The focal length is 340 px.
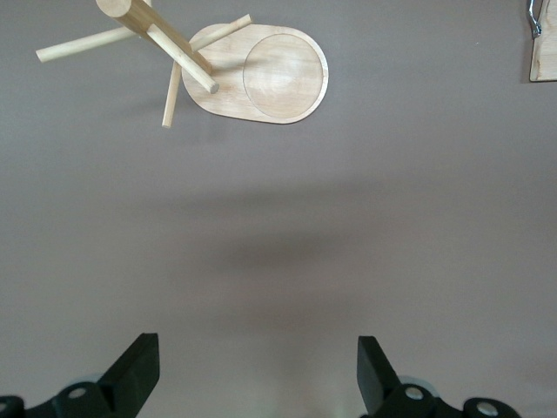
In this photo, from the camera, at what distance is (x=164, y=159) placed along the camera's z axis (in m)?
0.537

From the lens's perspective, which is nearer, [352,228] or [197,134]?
[197,134]

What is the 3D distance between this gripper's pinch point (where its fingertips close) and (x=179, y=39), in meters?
0.302

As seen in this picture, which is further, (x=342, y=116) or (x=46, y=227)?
(x=46, y=227)

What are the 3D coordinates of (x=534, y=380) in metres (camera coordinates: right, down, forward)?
(0.491, 0.326, 0.649)

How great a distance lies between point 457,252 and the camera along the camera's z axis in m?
0.582

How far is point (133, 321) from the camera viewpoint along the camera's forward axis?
0.608 meters

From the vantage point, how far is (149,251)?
57.5cm

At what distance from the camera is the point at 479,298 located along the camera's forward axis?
0.604m

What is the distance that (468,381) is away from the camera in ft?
2.124

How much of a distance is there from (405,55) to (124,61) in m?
0.421

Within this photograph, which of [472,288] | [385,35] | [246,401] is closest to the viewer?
[385,35]

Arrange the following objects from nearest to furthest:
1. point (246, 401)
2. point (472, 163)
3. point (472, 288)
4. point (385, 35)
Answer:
point (385, 35) → point (472, 163) → point (472, 288) → point (246, 401)

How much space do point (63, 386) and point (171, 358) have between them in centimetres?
21.9

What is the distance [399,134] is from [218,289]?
1.309 feet

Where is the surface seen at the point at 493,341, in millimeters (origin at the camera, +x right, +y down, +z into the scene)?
(399, 242, 626)

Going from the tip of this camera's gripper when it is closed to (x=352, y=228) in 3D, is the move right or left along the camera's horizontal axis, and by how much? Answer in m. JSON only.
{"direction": "right", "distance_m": 0.130}

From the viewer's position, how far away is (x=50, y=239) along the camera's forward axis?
56.7 centimetres

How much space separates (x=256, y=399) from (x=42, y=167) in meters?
0.561

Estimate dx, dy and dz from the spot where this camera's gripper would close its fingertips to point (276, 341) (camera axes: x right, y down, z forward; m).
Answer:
(0.001, 0.176, 0.456)

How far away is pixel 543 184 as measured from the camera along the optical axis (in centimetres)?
55.4

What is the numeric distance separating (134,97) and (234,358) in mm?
483

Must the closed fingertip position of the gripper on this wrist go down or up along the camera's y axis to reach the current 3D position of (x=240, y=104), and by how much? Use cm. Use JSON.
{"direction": "up", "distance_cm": 22.8}

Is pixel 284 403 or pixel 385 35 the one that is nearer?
pixel 385 35

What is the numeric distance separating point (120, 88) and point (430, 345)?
0.692 meters

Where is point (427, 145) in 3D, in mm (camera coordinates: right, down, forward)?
(234, -107, 536)

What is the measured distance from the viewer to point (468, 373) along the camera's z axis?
0.643m
